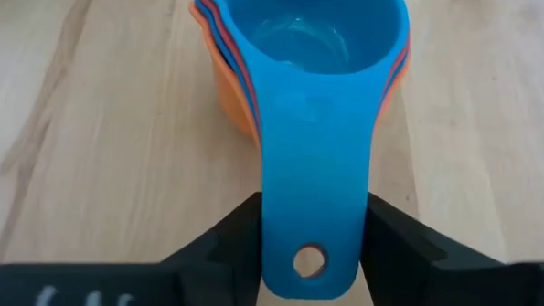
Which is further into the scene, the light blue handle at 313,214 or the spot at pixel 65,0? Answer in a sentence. From the camera's viewpoint, the farther of the light blue handle at 313,214 and the spot at pixel 65,0 is the spot at pixel 65,0.
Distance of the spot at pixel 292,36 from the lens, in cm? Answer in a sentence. The camera depth at the spot at pixel 292,36 is 13.3cm.
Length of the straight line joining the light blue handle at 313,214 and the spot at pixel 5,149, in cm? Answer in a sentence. The actual distance between the light blue handle at 313,214 and the spot at pixel 5,149 is close to 14.3cm.
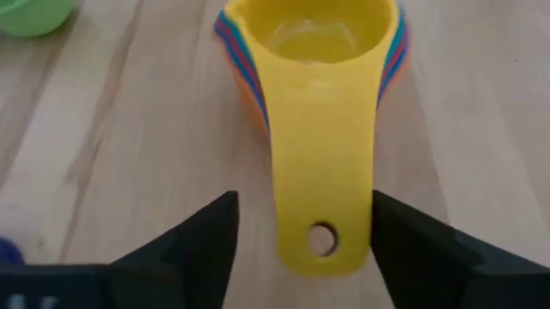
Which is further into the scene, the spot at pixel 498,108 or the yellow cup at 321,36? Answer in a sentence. From the camera's viewpoint, the farther of the spot at pixel 498,108 and the yellow cup at 321,36 is the spot at pixel 498,108.
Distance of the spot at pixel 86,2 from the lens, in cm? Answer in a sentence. The camera depth at the spot at pixel 86,2 is 22.3cm.
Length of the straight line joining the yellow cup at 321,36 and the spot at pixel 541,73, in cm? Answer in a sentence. The actual distance between the yellow cup at 321,36 and the spot at pixel 541,73 is close to 14.8cm.
